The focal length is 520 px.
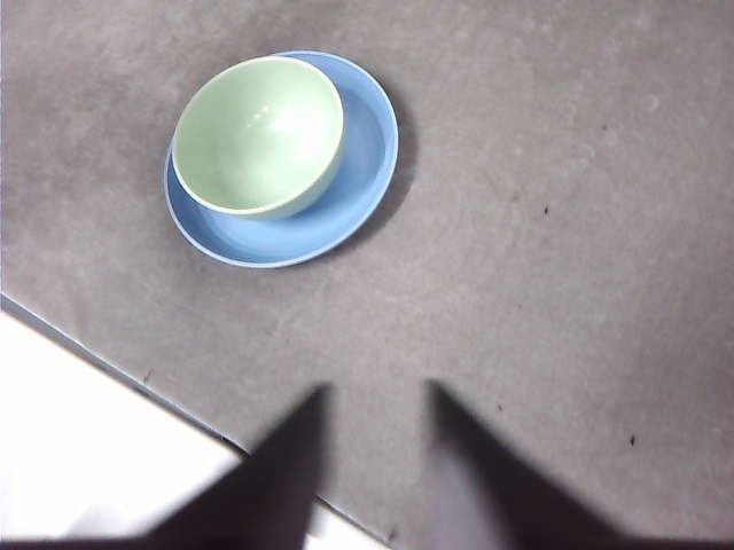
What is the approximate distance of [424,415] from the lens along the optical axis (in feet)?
1.17

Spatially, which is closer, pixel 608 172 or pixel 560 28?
pixel 608 172

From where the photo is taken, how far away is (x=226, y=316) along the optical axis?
0.41 metres

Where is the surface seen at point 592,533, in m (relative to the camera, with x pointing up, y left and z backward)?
(-0.033, -0.028, -0.066)

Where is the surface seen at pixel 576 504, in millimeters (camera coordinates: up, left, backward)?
(-33, -28, -74)

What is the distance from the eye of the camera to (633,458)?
0.32 metres

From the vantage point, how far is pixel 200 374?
40.0 centimetres

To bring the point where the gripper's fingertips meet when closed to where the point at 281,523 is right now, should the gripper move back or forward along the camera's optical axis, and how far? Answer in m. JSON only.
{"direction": "back", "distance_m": 0.046}

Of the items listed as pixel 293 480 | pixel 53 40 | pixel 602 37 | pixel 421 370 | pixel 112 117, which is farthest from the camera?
pixel 53 40

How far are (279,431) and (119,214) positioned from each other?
17.19 inches

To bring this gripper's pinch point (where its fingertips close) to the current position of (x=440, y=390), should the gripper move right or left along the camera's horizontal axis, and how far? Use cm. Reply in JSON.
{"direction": "right", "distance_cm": 4.4}

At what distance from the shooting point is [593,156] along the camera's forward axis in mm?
395

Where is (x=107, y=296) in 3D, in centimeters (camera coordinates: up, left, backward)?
(-1.9, 22.8, -44.0)

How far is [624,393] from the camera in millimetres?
337

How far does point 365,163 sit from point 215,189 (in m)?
0.12

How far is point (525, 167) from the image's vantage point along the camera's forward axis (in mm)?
403

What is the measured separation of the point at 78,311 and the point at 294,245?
197 millimetres

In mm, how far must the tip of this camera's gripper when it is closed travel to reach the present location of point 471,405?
246

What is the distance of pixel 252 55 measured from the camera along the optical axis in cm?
50.0

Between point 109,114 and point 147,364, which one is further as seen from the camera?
point 109,114

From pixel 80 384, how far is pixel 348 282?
0.23 metres

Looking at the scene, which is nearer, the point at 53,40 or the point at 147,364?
the point at 147,364

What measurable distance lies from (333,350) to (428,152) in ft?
0.58

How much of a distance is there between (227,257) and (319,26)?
0.809 ft

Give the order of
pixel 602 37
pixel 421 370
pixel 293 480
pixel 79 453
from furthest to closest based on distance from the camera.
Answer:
pixel 602 37 > pixel 79 453 > pixel 421 370 > pixel 293 480

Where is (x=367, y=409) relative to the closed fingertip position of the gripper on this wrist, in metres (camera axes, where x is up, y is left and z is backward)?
(-0.067, 0.007, -0.242)

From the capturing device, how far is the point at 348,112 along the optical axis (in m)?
0.43
